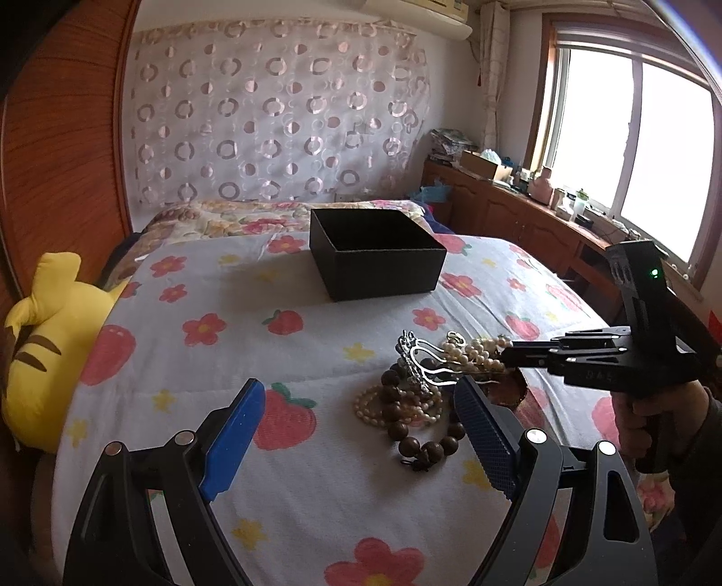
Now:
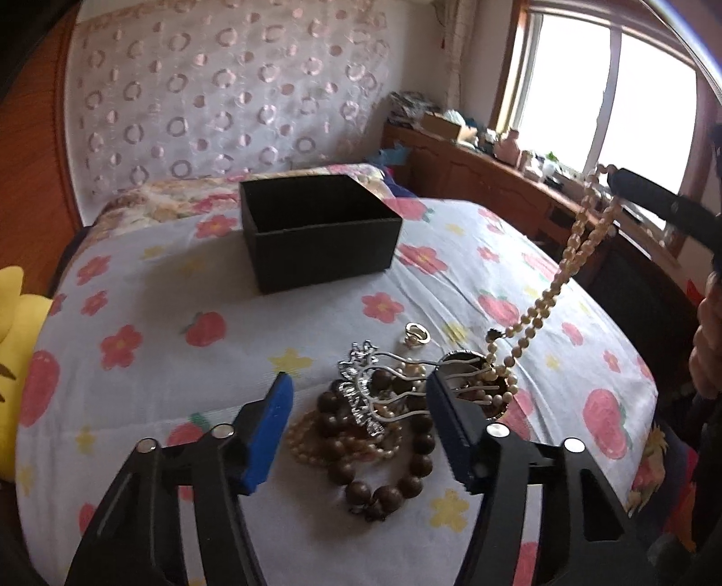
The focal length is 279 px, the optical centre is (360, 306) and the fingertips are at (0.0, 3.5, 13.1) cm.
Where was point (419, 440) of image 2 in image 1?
[453, 413]
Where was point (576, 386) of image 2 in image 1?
[587, 392]
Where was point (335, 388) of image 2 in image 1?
[395, 369]
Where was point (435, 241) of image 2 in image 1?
[472, 271]
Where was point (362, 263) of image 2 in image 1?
[413, 284]
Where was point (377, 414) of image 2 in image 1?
[427, 378]
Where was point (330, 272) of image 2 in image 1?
[388, 288]
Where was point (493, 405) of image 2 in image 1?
[512, 393]
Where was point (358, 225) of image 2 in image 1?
[413, 251]
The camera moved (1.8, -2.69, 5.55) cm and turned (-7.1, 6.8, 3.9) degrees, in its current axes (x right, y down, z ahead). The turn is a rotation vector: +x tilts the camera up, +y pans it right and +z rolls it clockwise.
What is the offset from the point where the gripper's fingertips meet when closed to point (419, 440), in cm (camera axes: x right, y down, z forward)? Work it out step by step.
Same point in image 1: (453, 413)
Lens distortion: large, but it has little effect on this depth
With the camera's turn undone = (453, 413) rotated by (7.1, -6.8, -3.9) degrees = (420, 367)
Shift in y = 367 - 440 = -73 px
Pixels from centre = 367 - 306 = 61 px
Depth = (focal length · move down - pixels from centre · move ahead) / shift = (279 · (-2.69) - 61 · 5.55) / (-73) = (-750.51 - 338.55) / (-73) = -1089.06 / (-73) = 14.9 cm
Right of the camera ≈ 3.5 cm
Down from the camera ≈ 7.9 cm
From the fingertips = (right, down, depth) - fingertips = (3.5, 7.9, 14.9) - (0.0, 3.5, 13.1) = (3.5, 4.4, 1.8) cm
If I closed now, would that point be between the fingertips? no
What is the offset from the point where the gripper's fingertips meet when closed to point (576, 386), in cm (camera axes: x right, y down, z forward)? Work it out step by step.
Same point in image 1: (587, 392)
Lens distortion: large, but it has little effect on this depth
With the camera's turn undone = (587, 392) rotated by (7.1, -6.8, -3.9) degrees = (535, 337)
Shift in y = 337 - 386 = -49 px
Pixels from centre = 337 - 306 = 31 px
Depth = (focal length · move down - pixels from centre · move ahead) / shift = (279 · (-2.69) - 31 · 5.55) / (-49) = (-750.51 - 172.05) / (-49) = -922.56 / (-49) = 18.8 cm
Right of the camera ≈ 19.5 cm
Down from the camera ≈ 7.2 cm
From the fingertips = (right, down, depth) - fingertips = (19.5, 7.2, 18.8) - (0.0, 3.5, 13.1) = (19.5, 3.7, 5.7) cm
If I closed now, would that point be between the fingertips? no
